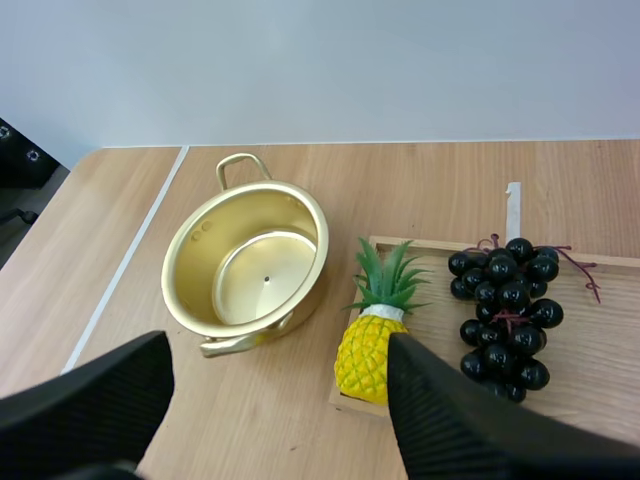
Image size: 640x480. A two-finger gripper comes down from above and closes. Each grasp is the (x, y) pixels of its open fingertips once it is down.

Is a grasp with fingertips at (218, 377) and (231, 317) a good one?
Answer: Yes

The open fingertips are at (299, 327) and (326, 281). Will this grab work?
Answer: No

